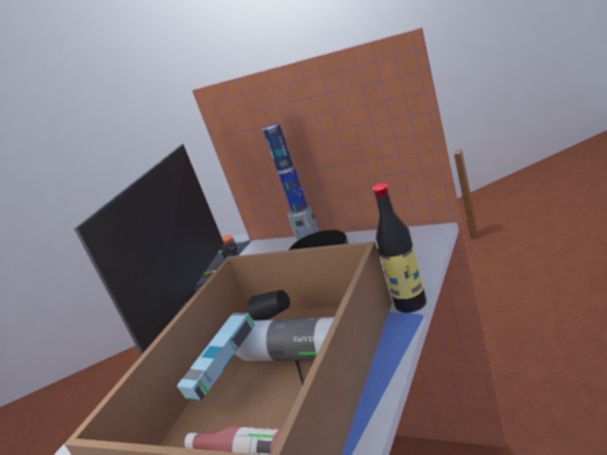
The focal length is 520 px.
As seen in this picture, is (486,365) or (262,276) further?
(486,365)

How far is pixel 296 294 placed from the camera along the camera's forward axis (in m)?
1.323

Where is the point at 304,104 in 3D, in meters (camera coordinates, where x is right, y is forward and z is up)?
(0.004, 1.519, 0.356)

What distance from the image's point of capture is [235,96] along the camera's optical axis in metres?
1.595

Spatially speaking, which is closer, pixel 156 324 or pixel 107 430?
pixel 107 430

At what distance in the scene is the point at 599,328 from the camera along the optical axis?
2.233 metres

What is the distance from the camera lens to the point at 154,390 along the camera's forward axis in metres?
1.049

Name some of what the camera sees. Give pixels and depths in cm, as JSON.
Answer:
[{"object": "can", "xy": [303, 223], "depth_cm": 155.4}, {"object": "cup", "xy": [267, 304], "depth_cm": 117.8}, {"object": "bottle", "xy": [398, 256], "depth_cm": 113.3}]

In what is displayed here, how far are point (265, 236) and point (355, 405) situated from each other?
93.0 cm

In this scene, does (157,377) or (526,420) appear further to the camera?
(526,420)

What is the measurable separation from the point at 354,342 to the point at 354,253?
26.0 centimetres

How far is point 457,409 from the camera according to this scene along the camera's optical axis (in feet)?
6.104

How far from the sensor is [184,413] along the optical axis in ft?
3.644

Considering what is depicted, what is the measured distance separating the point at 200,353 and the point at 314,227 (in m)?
0.548

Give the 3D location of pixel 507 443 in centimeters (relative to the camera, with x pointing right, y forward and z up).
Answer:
(72.9, 187.2, -77.0)

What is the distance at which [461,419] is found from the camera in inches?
73.92

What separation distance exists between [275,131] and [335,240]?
35.1cm

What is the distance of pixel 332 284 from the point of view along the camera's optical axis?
1269 mm
